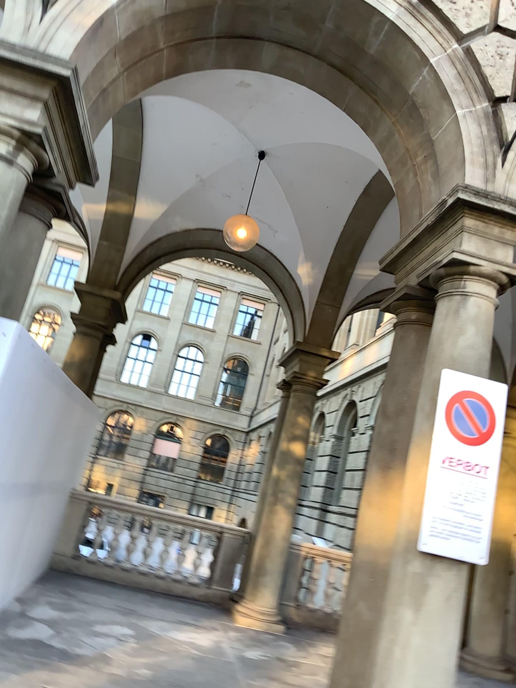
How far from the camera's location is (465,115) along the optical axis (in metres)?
3.76

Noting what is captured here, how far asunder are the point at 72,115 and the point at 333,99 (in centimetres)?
229

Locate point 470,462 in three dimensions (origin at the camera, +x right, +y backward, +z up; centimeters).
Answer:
(119, -320, -70)

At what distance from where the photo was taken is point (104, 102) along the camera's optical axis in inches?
168

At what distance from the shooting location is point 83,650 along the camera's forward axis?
170 inches

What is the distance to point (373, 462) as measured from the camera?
3939 millimetres

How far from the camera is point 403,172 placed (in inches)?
179

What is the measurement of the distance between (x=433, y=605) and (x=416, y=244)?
7.69 feet

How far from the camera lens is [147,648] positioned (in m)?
4.73

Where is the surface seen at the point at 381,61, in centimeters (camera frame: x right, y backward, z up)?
(91, -416, 200)

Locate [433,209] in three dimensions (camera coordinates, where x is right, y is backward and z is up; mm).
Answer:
(1179, -3838, 853)

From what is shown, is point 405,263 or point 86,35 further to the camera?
point 405,263

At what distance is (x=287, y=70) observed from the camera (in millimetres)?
4766

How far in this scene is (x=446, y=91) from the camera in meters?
3.80

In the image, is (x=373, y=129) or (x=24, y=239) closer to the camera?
(x=24, y=239)

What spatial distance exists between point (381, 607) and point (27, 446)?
292 centimetres

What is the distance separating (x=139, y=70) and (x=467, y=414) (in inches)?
134

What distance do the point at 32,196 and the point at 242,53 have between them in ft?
6.80

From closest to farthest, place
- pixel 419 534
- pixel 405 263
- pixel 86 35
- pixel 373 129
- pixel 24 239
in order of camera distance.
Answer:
pixel 419 534 < pixel 86 35 < pixel 24 239 < pixel 405 263 < pixel 373 129

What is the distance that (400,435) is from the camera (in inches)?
147

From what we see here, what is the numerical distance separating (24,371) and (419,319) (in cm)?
275

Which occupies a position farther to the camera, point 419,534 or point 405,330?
point 405,330

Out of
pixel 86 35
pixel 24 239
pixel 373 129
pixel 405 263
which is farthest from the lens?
pixel 373 129
